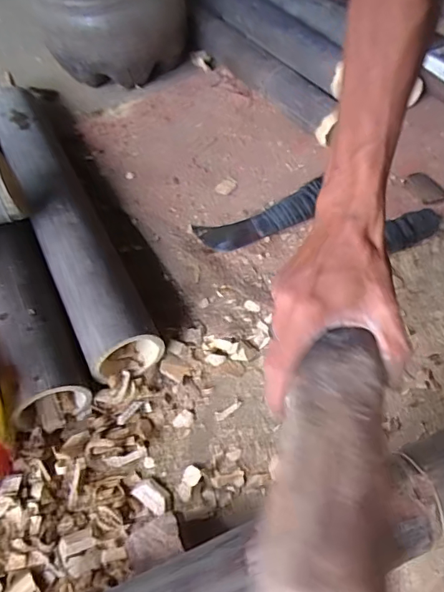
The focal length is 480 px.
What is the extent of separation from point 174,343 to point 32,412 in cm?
14.8

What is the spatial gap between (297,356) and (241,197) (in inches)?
14.22

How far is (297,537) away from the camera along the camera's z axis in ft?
0.75

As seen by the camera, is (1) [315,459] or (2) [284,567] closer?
(2) [284,567]

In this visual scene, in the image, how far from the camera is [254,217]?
59.2 centimetres

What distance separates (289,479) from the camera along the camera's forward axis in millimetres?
258

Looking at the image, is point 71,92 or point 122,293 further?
point 71,92

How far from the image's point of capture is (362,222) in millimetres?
319

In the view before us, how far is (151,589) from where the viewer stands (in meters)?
0.33

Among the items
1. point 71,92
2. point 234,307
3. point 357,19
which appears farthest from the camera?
point 71,92

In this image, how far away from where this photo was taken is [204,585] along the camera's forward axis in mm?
323

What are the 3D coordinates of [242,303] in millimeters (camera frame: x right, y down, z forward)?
(24, 7, 537)

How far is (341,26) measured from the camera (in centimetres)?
66.0

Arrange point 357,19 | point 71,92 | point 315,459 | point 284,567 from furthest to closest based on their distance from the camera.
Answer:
point 71,92 > point 357,19 > point 315,459 > point 284,567

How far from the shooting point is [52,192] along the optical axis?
571mm

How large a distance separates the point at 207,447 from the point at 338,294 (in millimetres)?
228

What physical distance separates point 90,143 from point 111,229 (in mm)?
199

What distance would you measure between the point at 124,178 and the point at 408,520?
53.4 cm

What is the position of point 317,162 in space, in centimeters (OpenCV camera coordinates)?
(13.3, -18.6, 64.8)

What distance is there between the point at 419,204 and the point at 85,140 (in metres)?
0.49

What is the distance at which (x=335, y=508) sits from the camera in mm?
238

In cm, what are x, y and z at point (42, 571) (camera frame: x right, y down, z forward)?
(-14.2, 21.7, 40.6)

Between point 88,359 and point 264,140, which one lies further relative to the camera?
point 264,140
